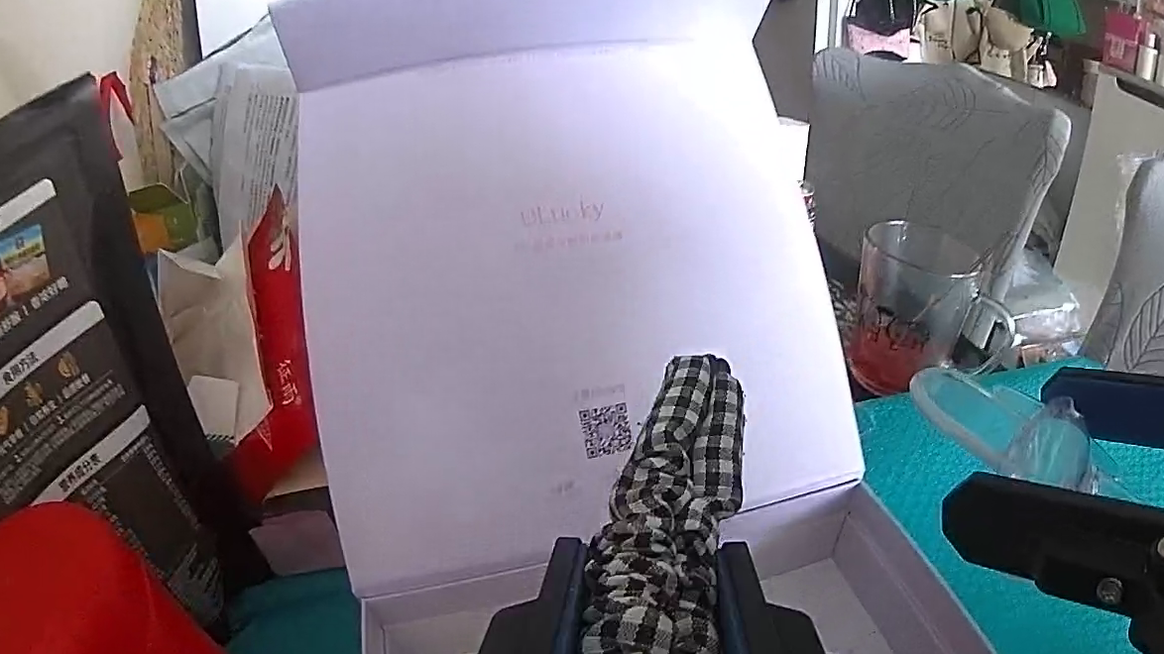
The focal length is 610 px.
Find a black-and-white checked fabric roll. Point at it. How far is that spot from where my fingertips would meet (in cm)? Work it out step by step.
Where the fingertips would meet: at (642, 558), depth: about 13.1 cm
Black-and-white checked fabric roll: at (649, 620), depth: about 9.3 cm
Ahead = object depth - fingertip depth = 9.3 - 13.1 = -3.8 cm
Right of the fingertips: about 0.1 cm
Down from the fingertips: about 0.1 cm
Straight-line distance = sqrt(ahead^2 + right^2 + down^2) = sqrt((-3.8)^2 + 0.1^2 + 0.1^2) = 3.8 cm
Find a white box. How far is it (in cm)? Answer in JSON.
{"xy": [578, 97], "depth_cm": 24.3}
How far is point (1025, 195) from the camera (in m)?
0.588
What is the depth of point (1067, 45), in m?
1.747
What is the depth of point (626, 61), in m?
0.250
